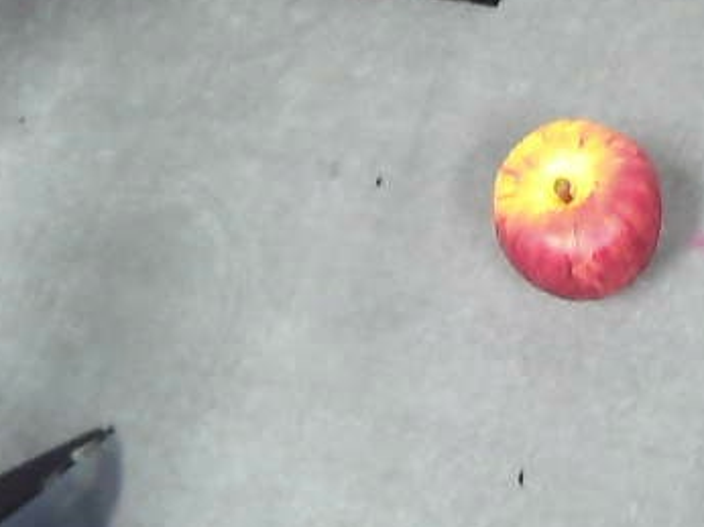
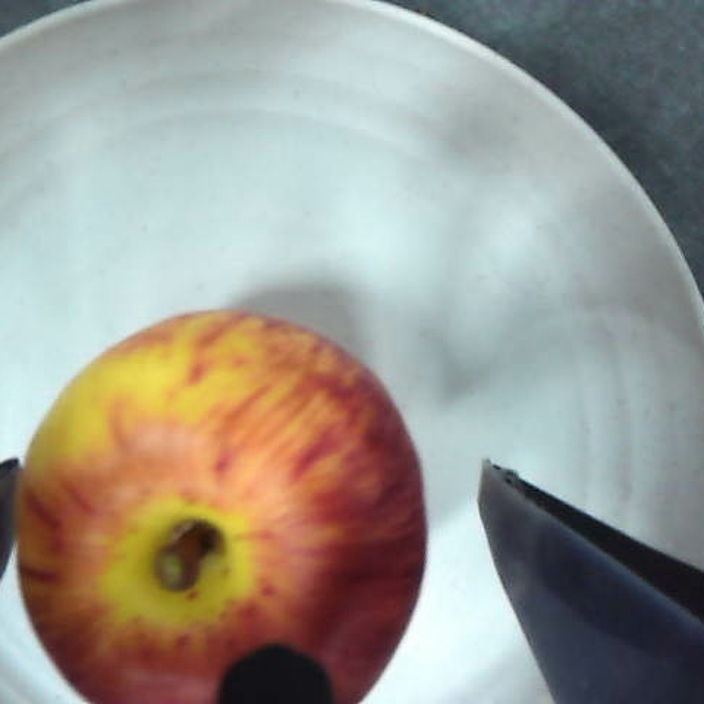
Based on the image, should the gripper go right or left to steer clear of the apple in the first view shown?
Left
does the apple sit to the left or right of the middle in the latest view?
Left
